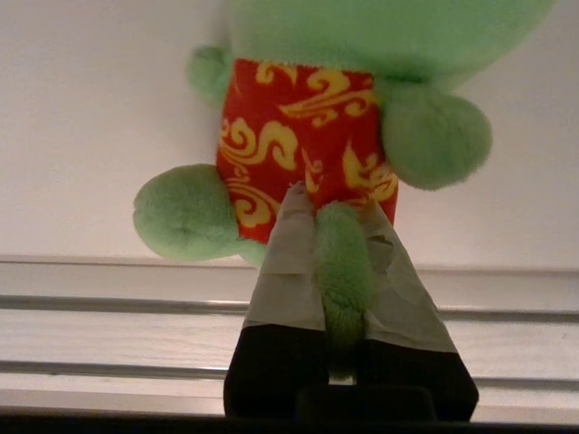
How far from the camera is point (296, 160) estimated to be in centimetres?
13.0

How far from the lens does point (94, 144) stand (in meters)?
0.198

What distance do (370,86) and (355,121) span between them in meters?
0.013

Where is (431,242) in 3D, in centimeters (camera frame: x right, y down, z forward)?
(7.7, 1.4, 20.8)

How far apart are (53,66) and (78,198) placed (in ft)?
0.221

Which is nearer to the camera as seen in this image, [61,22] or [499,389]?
[61,22]

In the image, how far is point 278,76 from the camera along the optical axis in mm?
126

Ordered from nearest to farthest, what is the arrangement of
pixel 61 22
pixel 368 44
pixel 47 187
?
pixel 368 44
pixel 61 22
pixel 47 187

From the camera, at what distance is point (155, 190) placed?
134 millimetres

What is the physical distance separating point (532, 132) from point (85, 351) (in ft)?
0.902

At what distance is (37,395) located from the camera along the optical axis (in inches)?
9.56

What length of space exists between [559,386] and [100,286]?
0.281 m

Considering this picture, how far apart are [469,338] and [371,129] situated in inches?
6.29

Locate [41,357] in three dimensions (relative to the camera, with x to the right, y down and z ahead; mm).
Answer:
(-154, 87, 240)

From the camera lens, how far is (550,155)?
18.3cm

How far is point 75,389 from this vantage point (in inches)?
9.47

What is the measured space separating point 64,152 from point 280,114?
5.33 inches

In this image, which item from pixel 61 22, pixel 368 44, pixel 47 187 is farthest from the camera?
pixel 47 187

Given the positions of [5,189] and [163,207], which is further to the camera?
[5,189]

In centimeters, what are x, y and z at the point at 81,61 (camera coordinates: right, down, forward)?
(-9.6, -7.2, 17.8)

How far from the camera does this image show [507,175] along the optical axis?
0.189m

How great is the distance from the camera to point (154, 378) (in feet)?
0.773

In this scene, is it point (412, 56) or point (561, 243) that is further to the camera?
point (561, 243)
